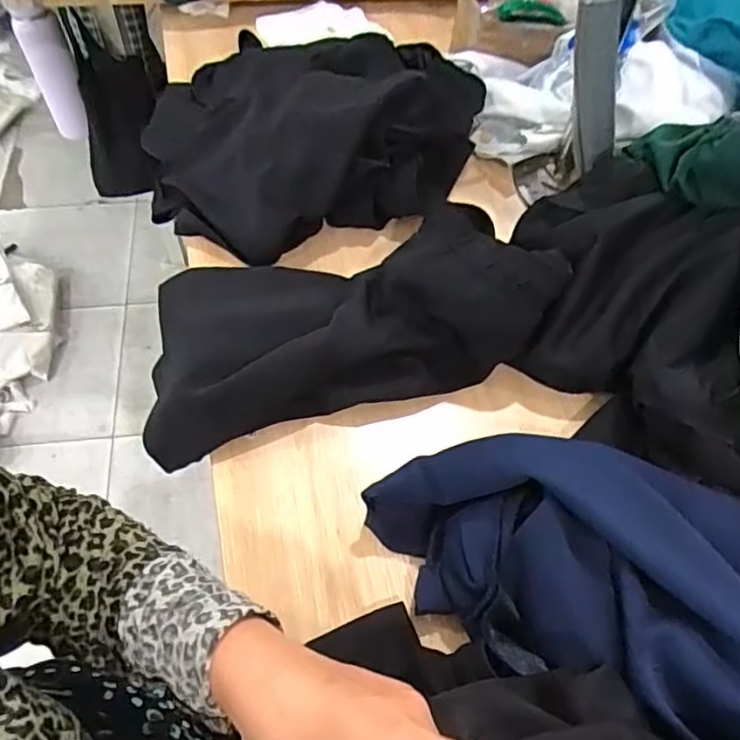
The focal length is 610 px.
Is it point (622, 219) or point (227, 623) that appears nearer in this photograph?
point (227, 623)

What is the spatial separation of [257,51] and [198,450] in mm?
562

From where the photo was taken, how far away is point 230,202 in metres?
0.661

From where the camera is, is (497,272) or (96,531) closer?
(96,531)

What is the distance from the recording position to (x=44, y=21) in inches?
38.56

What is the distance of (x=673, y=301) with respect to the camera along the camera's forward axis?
21.58 inches

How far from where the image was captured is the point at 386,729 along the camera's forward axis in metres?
0.242

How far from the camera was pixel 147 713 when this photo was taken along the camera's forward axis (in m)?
0.391

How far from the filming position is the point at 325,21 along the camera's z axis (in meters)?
0.985

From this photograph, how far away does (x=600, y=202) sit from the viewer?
0.629m

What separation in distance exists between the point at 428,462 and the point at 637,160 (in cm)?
39.0

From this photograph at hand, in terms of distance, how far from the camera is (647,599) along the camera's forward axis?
1.269 feet

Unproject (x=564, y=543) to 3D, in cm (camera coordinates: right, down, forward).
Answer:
(13.1, 12.0, 40.7)

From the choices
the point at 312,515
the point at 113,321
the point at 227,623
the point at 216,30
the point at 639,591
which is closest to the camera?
the point at 227,623

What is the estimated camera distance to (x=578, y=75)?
727 mm

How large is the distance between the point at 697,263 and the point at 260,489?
1.411 feet

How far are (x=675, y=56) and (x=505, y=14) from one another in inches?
8.30

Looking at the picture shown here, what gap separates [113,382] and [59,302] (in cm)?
26.9

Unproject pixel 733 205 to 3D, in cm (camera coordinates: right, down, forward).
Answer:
(31.9, -14.0, 56.5)

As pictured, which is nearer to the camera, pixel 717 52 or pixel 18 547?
pixel 18 547

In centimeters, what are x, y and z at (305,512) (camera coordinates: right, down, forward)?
(-5.7, 12.7, 51.8)

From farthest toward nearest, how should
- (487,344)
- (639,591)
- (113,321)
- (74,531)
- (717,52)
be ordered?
(113,321) > (717,52) > (487,344) > (639,591) > (74,531)

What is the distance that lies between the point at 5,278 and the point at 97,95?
1.923 ft
